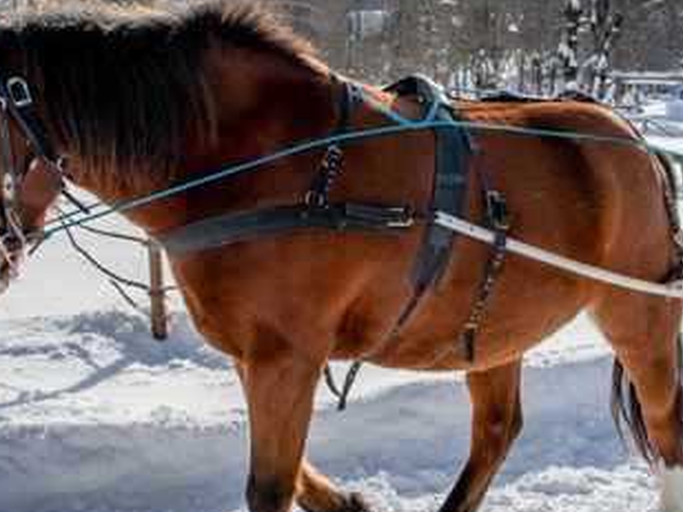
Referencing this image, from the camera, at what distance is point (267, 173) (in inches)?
110

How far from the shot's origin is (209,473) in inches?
165

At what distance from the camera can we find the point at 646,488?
3.96m

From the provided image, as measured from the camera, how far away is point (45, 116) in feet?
8.98

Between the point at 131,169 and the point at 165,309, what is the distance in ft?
10.6

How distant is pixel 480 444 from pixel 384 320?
99cm

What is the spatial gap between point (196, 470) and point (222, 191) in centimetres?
187

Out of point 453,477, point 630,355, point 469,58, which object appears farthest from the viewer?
point 469,58

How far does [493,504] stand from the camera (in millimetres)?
3848

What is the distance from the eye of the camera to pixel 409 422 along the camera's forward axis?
4.58 metres

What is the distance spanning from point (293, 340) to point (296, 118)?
2.44 feet

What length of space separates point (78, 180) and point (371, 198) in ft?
3.06

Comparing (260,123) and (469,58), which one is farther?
(469,58)

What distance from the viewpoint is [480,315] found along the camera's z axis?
3.06m

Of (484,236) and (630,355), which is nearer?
(484,236)

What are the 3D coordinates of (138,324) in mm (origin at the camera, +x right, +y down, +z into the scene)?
(-1372, 462, 6126)

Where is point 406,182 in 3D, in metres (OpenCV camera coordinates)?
(0.23, -0.25, 2.89)

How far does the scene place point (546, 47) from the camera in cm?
3952

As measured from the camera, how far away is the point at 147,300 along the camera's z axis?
6.77m

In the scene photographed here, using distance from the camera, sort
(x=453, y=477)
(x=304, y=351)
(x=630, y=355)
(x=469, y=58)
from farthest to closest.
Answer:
(x=469, y=58) → (x=453, y=477) → (x=630, y=355) → (x=304, y=351)

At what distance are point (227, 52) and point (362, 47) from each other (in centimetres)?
4822

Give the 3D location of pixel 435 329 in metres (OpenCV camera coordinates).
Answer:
(0.34, 0.26, 3.00)

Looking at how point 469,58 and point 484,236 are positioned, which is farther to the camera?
point 469,58
